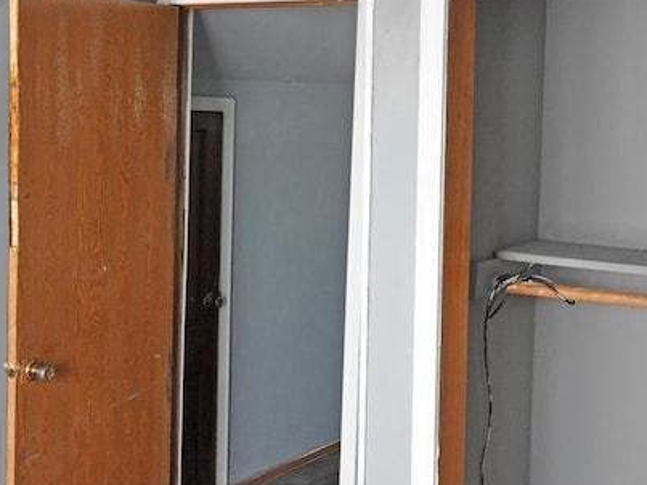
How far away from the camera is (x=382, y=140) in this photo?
8.40ft

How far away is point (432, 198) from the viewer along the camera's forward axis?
8.22ft

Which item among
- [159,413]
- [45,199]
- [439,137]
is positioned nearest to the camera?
[439,137]

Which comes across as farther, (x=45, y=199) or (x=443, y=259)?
(x=45, y=199)

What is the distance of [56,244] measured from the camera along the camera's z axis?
3163 millimetres

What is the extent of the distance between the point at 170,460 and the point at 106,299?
678 mm

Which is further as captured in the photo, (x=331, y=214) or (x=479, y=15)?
(x=331, y=214)

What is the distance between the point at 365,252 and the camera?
2.60m

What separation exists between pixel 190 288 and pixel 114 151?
1226 mm

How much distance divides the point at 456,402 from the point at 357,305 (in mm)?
883

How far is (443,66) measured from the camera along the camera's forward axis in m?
2.47

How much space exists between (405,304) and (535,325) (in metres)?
0.61

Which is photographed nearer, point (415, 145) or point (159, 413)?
point (415, 145)

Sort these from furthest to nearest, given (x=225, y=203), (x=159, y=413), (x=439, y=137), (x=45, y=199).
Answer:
(x=225, y=203) > (x=159, y=413) > (x=45, y=199) > (x=439, y=137)

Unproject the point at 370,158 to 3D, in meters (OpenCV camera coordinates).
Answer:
(0.10, -0.19, 2.57)

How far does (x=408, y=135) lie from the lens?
2533 mm

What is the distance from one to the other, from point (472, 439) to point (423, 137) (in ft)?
2.58

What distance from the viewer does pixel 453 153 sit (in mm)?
2533

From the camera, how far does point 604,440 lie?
9.81 feet

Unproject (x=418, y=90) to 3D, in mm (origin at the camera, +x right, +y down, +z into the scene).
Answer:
(204, -327, 2512)

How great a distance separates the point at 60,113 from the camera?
123 inches

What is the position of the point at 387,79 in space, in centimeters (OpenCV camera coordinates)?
(14, -36, 254)

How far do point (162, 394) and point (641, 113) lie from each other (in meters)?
1.73
